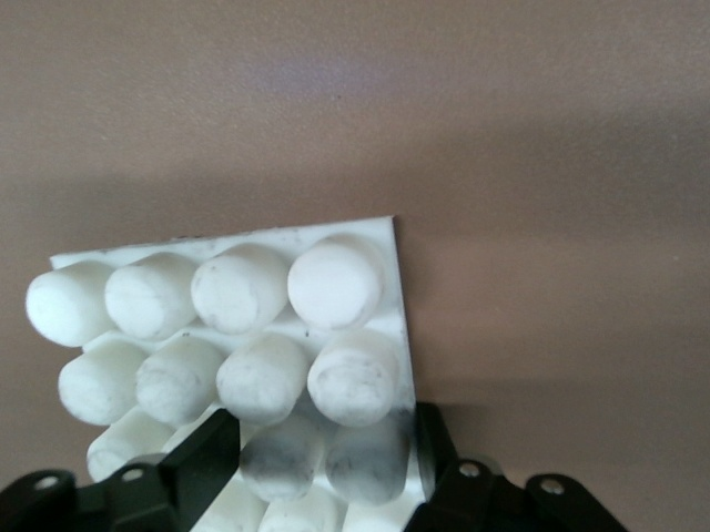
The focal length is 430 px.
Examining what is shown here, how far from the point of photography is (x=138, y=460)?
14.4 cm

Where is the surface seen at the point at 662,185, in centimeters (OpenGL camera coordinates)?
(8.2, 2.2, -11.4)

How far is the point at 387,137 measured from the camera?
0.125 m

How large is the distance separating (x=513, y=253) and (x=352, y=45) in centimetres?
7.5

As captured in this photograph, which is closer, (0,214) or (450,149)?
(450,149)

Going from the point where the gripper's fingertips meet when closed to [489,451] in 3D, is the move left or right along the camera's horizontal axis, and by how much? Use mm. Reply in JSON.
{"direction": "right", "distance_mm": 57}

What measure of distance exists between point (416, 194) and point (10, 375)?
191 mm

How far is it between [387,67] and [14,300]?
17.1 cm

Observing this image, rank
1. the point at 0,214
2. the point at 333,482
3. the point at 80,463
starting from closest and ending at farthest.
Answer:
the point at 333,482 < the point at 0,214 < the point at 80,463

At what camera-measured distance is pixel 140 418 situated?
0.159m

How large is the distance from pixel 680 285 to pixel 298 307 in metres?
0.108

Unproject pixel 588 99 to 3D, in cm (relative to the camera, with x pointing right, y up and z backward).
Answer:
(6.0, 4.4, -11.2)

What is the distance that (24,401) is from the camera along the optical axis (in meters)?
0.188

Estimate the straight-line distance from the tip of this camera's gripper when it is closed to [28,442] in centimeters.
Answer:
14.5

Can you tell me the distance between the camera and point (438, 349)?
0.463 ft

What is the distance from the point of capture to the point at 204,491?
124mm

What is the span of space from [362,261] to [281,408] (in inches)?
2.24

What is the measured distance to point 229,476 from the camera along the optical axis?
0.147 meters

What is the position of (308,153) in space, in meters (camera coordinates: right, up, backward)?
(-0.015, 0.035, -0.131)

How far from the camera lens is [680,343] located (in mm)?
125

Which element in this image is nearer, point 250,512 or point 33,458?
point 250,512

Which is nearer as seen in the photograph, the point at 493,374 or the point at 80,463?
the point at 493,374

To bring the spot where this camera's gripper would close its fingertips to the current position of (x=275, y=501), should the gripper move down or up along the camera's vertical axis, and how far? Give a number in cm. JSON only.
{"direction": "down", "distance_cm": 2.1}

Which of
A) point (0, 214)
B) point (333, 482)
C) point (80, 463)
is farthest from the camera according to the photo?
point (80, 463)

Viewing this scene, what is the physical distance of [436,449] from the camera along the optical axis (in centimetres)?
12.4

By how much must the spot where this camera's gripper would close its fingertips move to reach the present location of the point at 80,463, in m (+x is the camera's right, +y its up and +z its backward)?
(-0.115, -0.029, -0.028)

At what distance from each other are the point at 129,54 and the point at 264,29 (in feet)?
0.150
